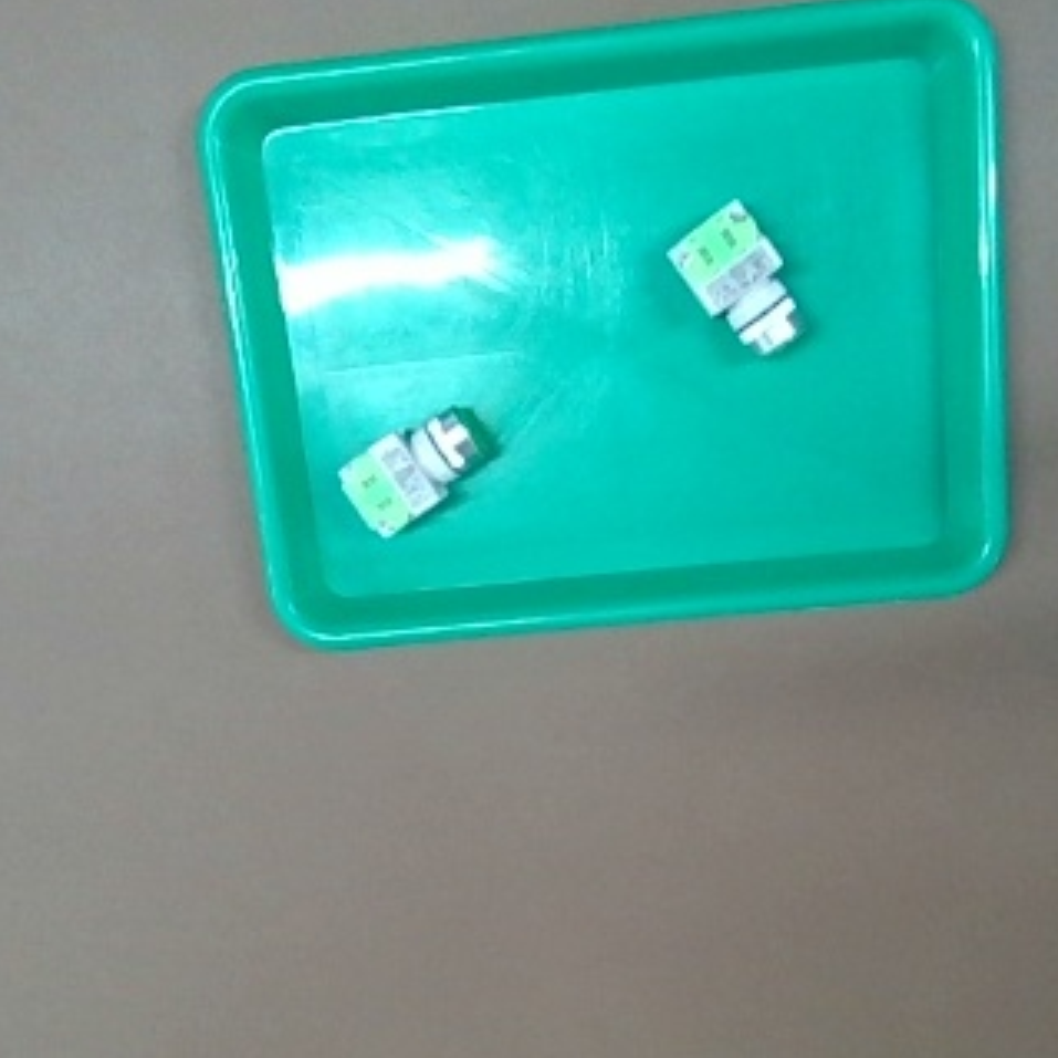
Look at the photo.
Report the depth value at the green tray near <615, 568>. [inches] roughly 24.0 inches
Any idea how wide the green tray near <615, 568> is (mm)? roughly 337 millimetres
